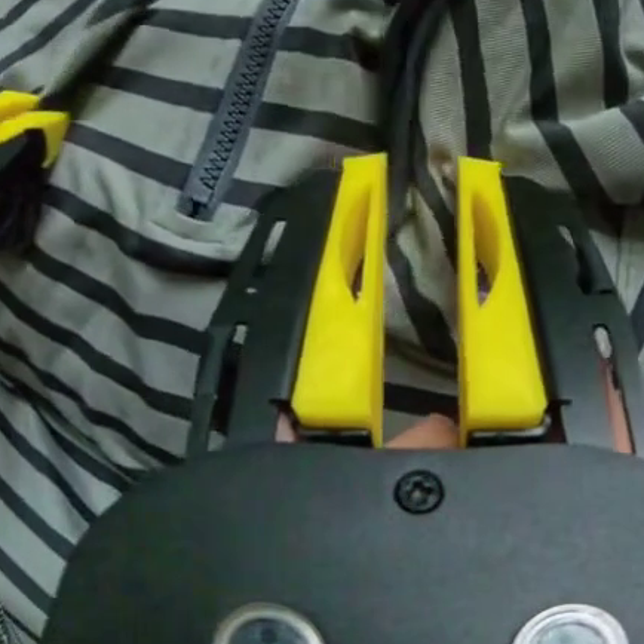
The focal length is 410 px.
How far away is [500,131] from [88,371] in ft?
0.745

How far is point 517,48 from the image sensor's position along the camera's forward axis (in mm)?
115

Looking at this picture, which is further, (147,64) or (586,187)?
(147,64)

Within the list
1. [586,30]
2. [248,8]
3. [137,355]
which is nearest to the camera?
[586,30]

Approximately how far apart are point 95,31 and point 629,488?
270 mm

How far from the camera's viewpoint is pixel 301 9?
0.463 feet

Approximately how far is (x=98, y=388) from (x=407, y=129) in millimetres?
198

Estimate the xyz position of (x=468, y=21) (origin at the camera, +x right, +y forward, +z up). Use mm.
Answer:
(50, 117, 109)

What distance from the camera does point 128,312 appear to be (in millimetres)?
192

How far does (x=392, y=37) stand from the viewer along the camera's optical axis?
5.01 inches

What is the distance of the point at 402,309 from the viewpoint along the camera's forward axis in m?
0.152

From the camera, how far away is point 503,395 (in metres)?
0.066

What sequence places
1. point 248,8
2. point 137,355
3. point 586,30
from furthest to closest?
point 137,355, point 248,8, point 586,30

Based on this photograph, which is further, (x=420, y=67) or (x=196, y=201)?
(x=196, y=201)

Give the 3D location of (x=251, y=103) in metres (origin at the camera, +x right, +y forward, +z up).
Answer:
(-0.033, 0.157, 0.087)

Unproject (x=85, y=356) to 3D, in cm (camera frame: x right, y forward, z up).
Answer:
(-12.3, 20.9, -2.6)

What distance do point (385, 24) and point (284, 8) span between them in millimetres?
47

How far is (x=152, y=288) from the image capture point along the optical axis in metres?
0.184

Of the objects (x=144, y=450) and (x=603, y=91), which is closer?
(x=603, y=91)

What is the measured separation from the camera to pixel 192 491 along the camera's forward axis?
0.198 feet

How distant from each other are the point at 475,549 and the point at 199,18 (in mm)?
211

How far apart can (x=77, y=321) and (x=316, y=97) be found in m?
0.164

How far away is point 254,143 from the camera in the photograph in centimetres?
16.0
